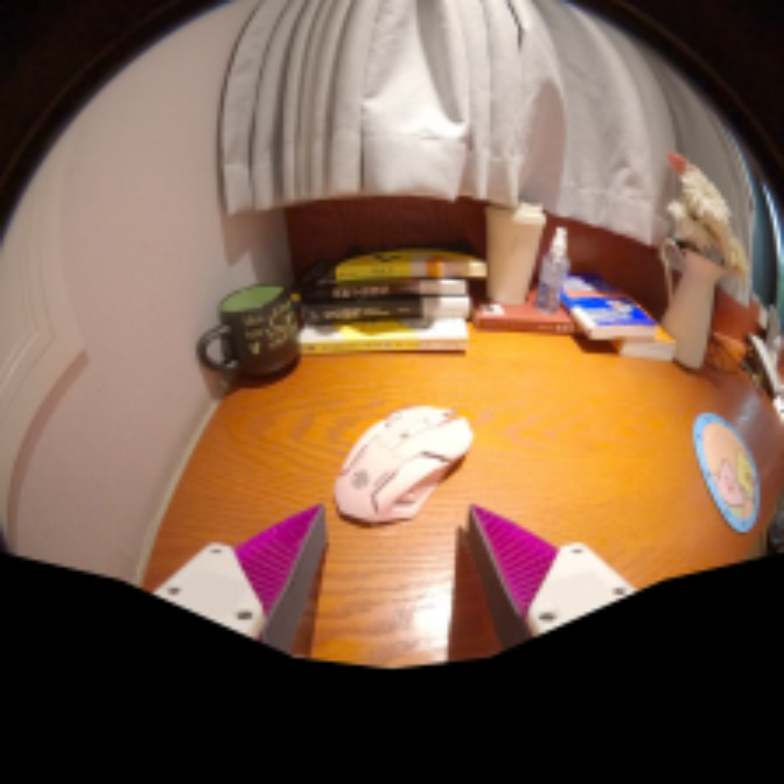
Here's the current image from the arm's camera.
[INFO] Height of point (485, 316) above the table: 2.3 cm
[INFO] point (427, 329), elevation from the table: 2.6 cm
